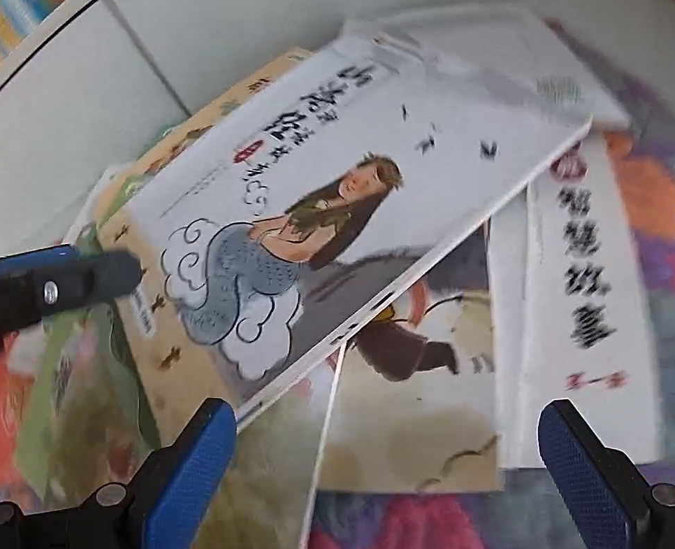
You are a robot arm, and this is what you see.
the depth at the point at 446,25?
337 mm
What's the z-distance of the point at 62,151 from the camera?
385 mm
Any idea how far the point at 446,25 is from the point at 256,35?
174 mm
